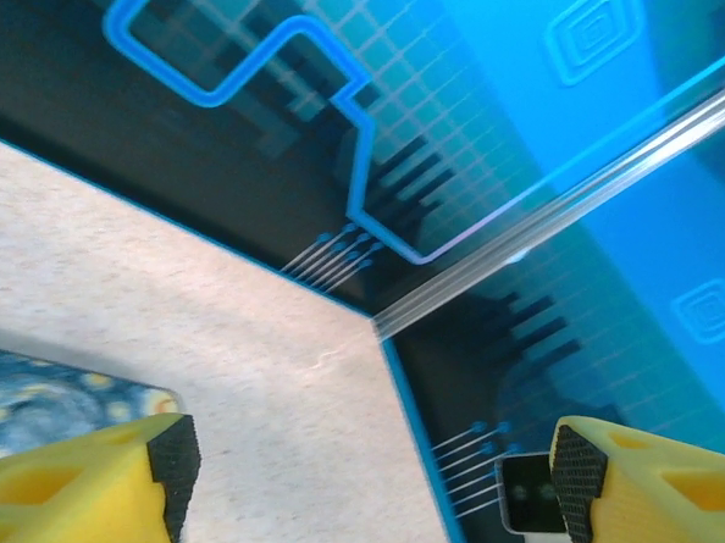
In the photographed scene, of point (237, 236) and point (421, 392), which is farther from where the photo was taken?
point (421, 392)

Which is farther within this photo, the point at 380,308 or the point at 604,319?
the point at 380,308

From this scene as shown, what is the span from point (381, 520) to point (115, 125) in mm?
558

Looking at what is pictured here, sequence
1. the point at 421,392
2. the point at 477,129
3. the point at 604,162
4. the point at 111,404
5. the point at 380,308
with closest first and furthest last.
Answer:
the point at 111,404 < the point at 477,129 < the point at 604,162 < the point at 421,392 < the point at 380,308

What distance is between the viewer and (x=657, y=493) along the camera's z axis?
6.2 centimetres

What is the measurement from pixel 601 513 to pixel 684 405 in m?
0.702

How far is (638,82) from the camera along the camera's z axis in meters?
0.668

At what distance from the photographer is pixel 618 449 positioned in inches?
2.91

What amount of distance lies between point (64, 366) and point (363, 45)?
42.1cm

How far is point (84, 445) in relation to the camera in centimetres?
7.6

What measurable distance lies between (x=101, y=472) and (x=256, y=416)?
483 millimetres

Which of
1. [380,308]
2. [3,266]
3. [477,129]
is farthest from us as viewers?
[380,308]

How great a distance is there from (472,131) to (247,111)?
308 mm

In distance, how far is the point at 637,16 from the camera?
1.916 feet

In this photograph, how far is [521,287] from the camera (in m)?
0.835

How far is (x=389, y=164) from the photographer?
660 millimetres

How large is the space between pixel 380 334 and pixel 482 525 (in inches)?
14.49

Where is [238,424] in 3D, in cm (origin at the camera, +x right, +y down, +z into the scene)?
(-13.0, 16.0, 49.8)

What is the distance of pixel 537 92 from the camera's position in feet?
2.081

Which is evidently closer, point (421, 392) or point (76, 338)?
point (76, 338)

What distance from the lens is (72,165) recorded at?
1.710 feet

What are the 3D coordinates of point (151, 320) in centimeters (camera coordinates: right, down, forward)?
(-21.4, 4.9, 48.2)

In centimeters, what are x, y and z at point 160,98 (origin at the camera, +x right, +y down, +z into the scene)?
(-21.3, -18.3, 49.6)
